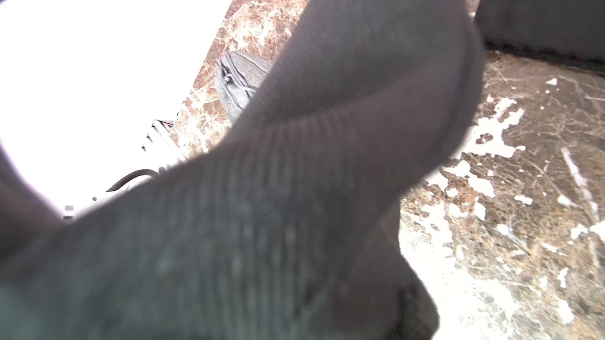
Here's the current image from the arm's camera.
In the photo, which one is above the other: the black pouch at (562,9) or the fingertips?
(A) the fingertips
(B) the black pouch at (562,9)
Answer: (B)
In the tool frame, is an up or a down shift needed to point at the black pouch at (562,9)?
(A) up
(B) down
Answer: (A)
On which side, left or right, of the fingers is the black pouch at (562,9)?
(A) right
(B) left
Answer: (A)
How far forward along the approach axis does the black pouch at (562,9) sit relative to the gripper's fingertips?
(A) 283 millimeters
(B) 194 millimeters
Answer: (B)
